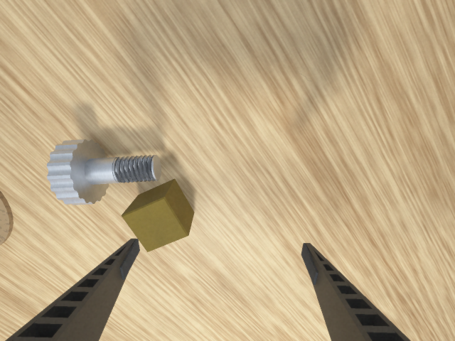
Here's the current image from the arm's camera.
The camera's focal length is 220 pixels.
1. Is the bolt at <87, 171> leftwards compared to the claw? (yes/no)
Yes.
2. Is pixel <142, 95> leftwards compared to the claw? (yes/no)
Yes.
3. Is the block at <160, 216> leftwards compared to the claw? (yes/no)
Yes.
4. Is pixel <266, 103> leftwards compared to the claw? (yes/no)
No.
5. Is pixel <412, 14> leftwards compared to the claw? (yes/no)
No.
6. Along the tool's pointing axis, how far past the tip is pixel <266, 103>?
Roughly 8.1cm.
